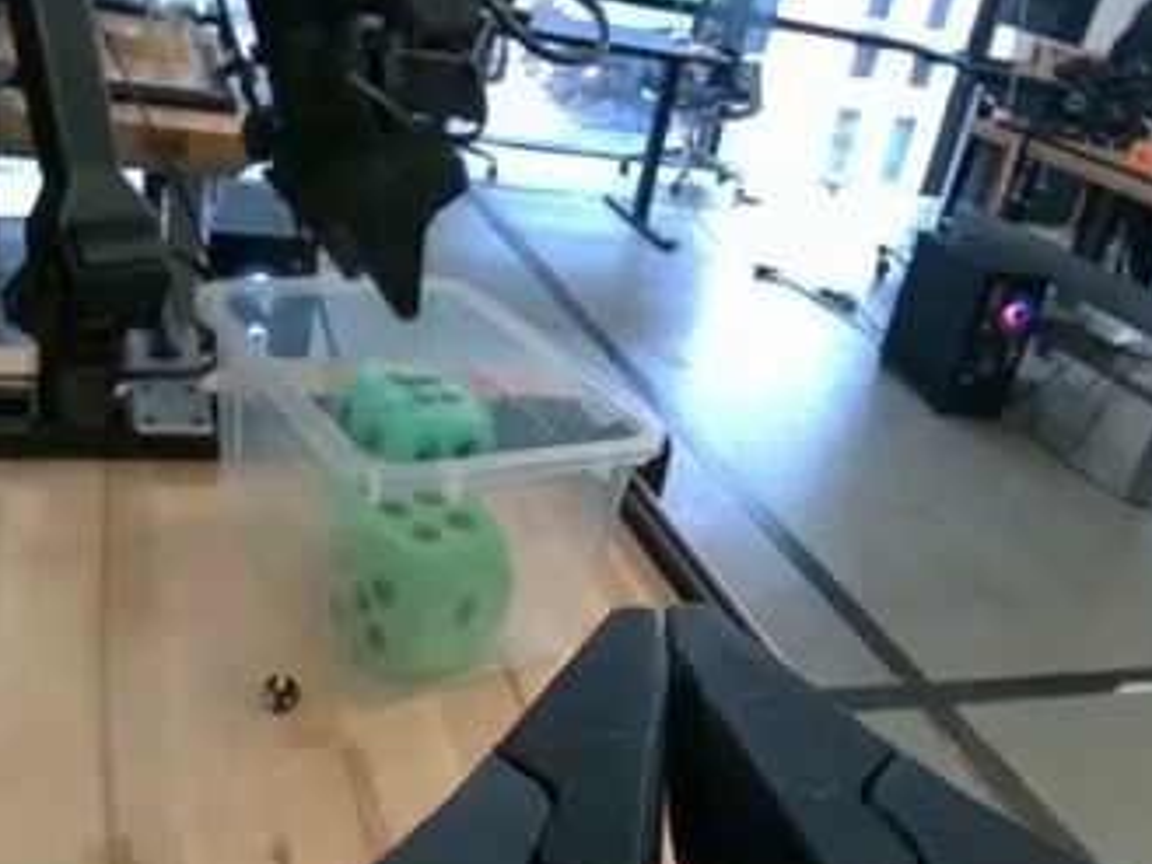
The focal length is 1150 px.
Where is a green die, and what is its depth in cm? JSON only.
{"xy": [421, 550], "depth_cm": 56.0}
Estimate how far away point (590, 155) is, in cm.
465.4
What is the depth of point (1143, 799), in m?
2.011
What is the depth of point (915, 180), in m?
5.033
